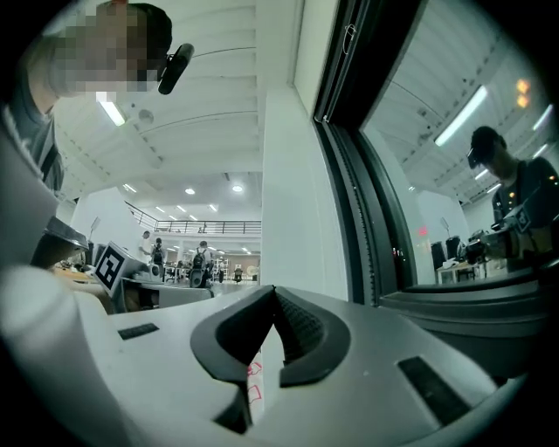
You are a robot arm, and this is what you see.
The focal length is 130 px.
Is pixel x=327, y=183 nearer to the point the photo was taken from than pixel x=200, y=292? no
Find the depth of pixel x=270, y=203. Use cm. 40.8 centimeters
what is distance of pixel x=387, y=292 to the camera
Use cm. 25.9 centimeters
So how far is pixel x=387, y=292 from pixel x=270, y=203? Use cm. 41.7 centimeters
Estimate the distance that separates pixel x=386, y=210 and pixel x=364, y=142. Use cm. 32.1 centimeters
